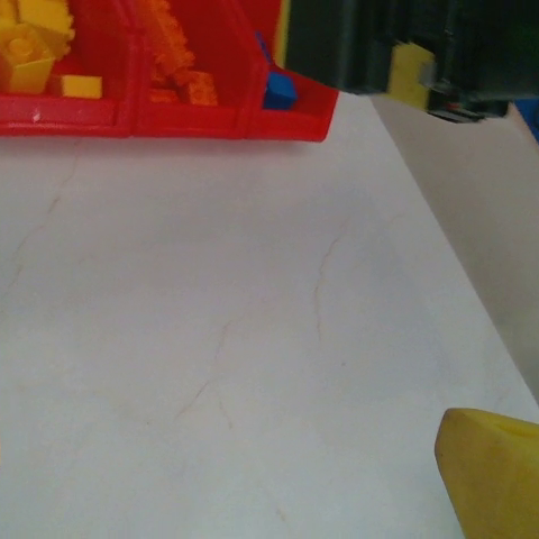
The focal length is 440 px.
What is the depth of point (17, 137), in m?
0.334
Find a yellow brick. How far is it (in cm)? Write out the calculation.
Position in the image: (19, 61)
Edge pixels: (19, 25), (19, 92)
Apparent size = 92 - 25 = 67 px
Real size ≈ 4.6 cm
Distance = focal length * real size / apparent size = 440 * 4.6 / 67 = 30.2 cm
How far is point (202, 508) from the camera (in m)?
0.297
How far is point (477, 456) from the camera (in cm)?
7.9
